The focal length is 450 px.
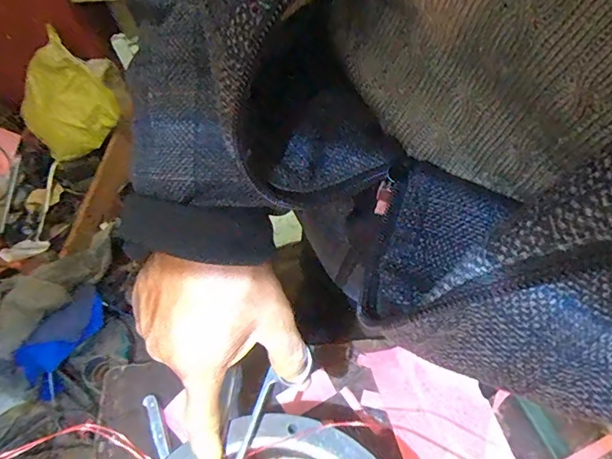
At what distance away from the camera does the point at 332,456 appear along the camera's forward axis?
323mm

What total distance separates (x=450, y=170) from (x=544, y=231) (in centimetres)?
14.8

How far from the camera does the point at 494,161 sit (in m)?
0.223

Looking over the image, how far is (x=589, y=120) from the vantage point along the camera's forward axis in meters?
0.163

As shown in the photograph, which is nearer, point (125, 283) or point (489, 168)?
point (489, 168)

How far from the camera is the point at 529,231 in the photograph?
3.95 inches

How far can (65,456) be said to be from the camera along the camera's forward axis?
114.0 cm

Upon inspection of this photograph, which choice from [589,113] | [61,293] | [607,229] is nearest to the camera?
[607,229]

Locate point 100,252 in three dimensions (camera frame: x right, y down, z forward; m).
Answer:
(-0.495, 0.055, 1.131)

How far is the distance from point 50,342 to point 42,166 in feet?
2.838

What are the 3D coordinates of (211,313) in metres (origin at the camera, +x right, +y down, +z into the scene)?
(-0.055, 0.049, 0.269)

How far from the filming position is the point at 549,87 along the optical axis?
0.170m

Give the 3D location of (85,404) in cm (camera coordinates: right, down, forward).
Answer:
(-56.2, 44.8, 119.6)

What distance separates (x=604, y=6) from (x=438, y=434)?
0.602 meters

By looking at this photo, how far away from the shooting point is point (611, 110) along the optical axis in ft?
0.508

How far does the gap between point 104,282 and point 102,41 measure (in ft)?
2.554

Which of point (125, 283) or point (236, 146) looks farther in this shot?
point (125, 283)

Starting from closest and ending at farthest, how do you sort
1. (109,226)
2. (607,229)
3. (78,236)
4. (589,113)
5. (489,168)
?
1. (607,229)
2. (589,113)
3. (489,168)
4. (109,226)
5. (78,236)

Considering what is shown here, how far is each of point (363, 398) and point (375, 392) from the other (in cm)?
1.9

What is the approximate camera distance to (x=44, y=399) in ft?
3.791

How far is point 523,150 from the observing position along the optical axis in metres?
0.209

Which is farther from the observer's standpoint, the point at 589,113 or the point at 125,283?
the point at 125,283

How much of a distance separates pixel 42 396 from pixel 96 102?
872mm
